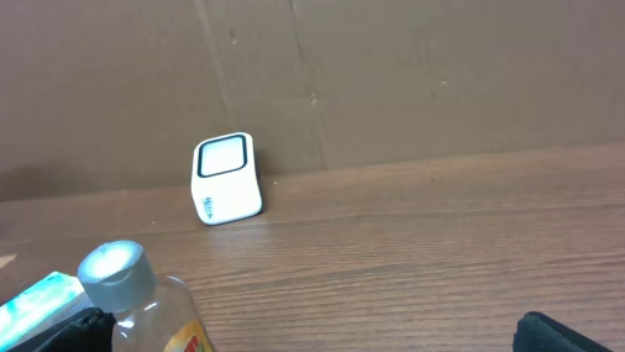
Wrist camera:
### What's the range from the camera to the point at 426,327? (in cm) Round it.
It's roughly 32 cm from the lens.

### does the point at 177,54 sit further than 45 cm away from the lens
yes

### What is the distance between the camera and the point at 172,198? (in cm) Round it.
Maybe 68 cm.

